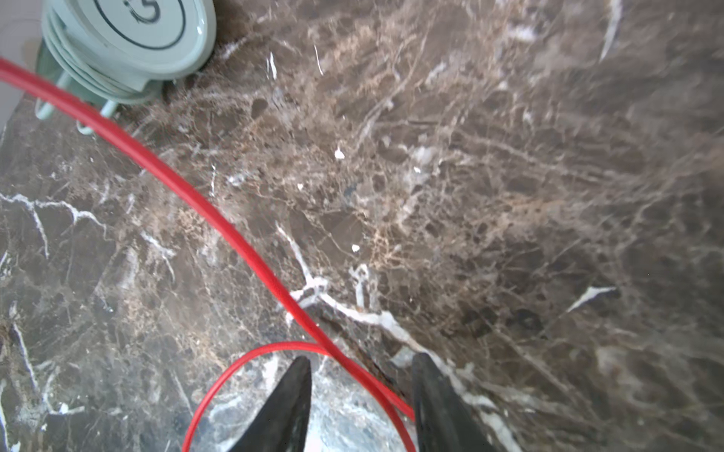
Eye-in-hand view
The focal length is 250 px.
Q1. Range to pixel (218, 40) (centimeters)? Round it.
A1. Looks like 24 centimeters.

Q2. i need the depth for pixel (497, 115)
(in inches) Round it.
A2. I'd say 5 inches.

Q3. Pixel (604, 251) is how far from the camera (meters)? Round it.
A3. It's about 0.10 meters away.

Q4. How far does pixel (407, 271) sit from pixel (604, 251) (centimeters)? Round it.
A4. About 8 centimeters, straight-line.

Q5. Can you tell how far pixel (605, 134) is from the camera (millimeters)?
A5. The depth is 112 millimeters.

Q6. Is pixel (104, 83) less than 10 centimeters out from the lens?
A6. No.

